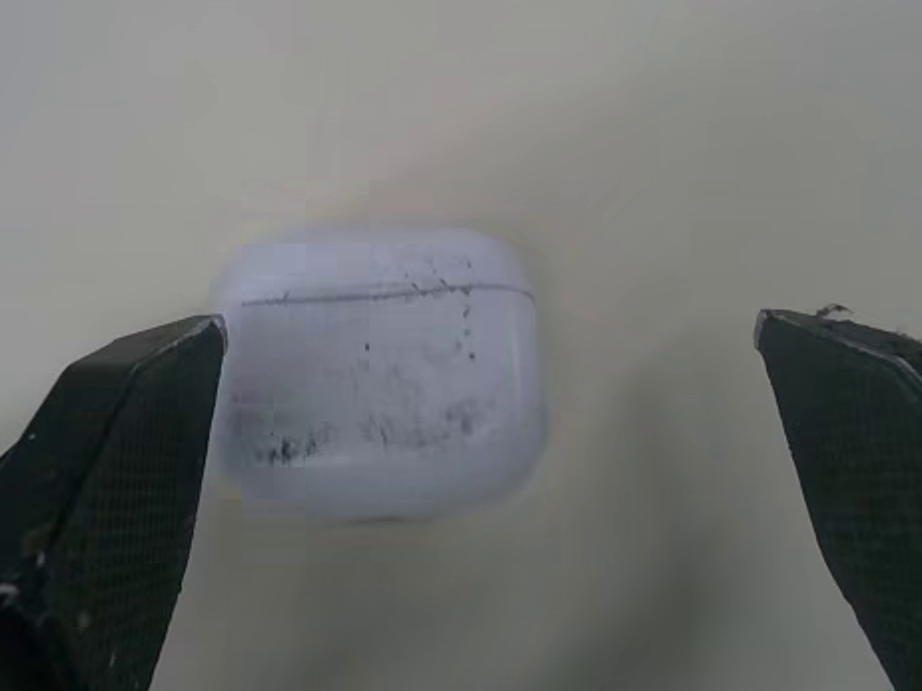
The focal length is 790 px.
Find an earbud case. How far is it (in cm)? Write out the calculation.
Pixel: (376, 374)
Edge pixels: (380, 228), (380, 518)
Size in pixels = 518 - 228 = 290 px
Real size ~ 4.0 cm
Depth = focal length * real size / size in pixels = 790 * 4.0 / 290 = 10.9 cm
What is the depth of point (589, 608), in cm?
9.9
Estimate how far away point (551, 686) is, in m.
0.095
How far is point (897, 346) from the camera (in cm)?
7.8
